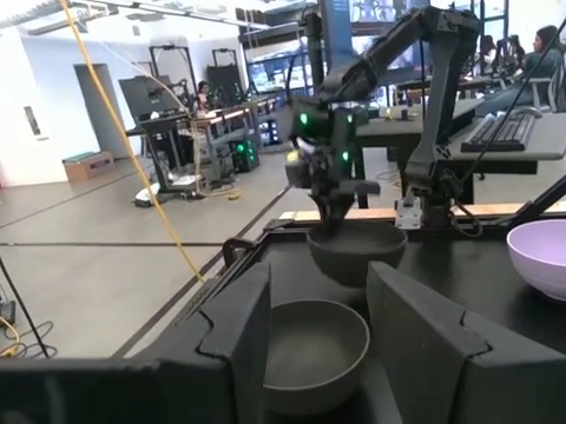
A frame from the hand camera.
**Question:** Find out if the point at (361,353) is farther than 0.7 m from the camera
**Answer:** no

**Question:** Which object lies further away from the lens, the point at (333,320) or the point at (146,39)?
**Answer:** Probably the point at (146,39).

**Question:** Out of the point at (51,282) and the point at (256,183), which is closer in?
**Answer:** The point at (51,282).

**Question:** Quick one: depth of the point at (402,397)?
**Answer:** 0.08 m.

